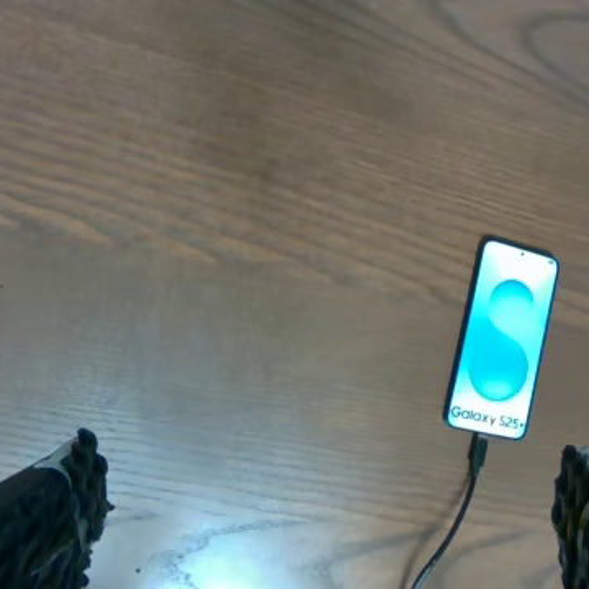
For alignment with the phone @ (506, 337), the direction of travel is right.
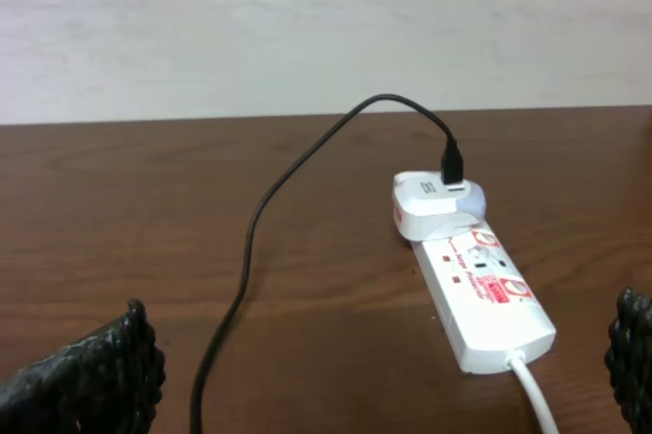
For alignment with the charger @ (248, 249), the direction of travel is left.
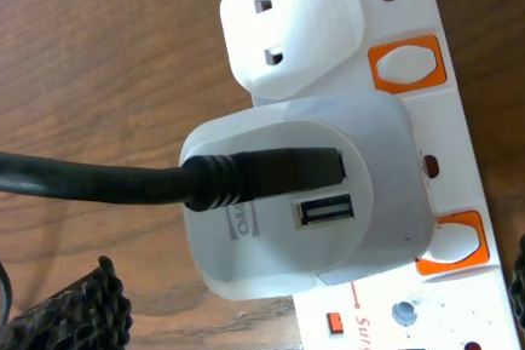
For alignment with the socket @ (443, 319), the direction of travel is right.
